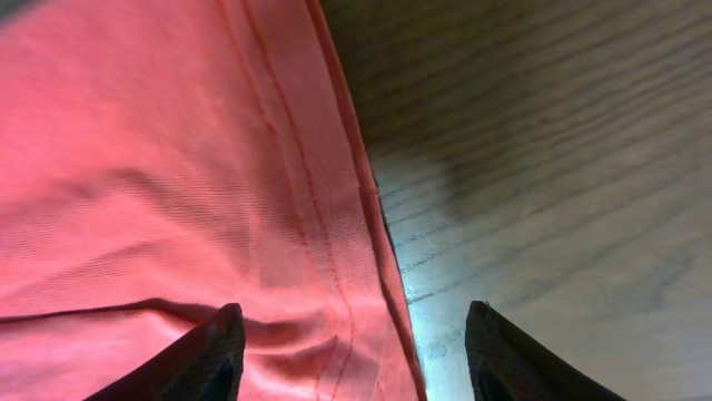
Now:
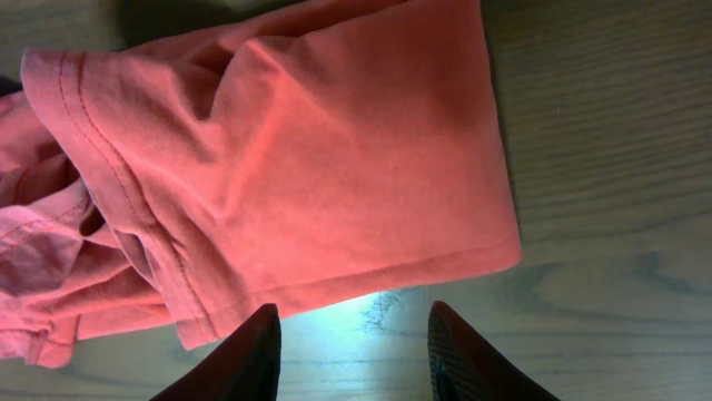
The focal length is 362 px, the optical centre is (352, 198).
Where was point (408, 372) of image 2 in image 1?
out of view
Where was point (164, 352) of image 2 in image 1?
out of view
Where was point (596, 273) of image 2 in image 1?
out of view
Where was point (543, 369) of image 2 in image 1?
out of view
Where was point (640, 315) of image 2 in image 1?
out of view
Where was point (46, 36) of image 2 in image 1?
out of view
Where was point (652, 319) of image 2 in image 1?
out of view
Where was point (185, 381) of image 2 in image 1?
on the gripper
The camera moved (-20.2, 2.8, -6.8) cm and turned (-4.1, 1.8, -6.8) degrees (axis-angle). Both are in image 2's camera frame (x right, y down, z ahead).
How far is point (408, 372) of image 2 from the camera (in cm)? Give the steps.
In image 1: out of view, so can't triangulate
Estimated depth ≈ 25.7 cm
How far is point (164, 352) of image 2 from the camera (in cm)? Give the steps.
In image 1: out of view, so can't triangulate
Estimated depth ≈ 25.7 cm
